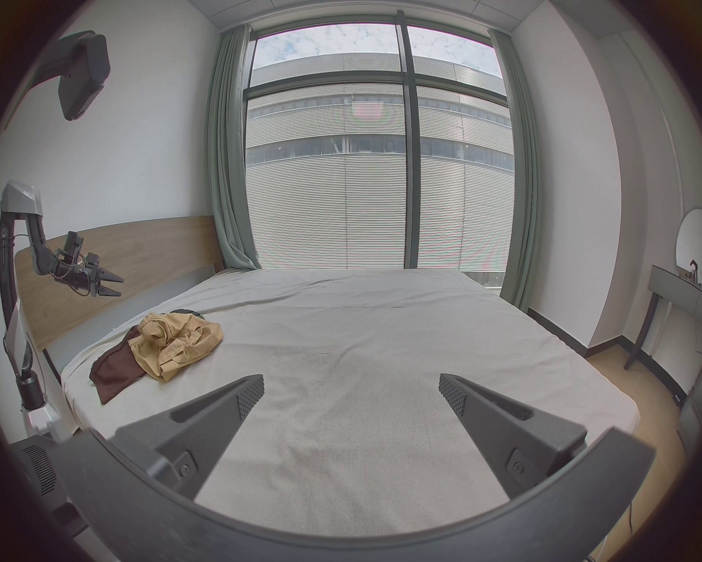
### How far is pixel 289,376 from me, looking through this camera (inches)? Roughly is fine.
Pixel 289,376 sits about 17 in away.

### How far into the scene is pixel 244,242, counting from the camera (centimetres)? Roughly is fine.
It's roughly 140 cm from the lens.

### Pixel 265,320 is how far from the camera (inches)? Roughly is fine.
It's roughly 28 in from the lens.

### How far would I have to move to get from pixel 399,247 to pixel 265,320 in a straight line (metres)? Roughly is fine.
Looks like 1.20 m.

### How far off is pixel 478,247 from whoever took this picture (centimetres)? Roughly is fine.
About 139 cm.

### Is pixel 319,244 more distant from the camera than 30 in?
Yes

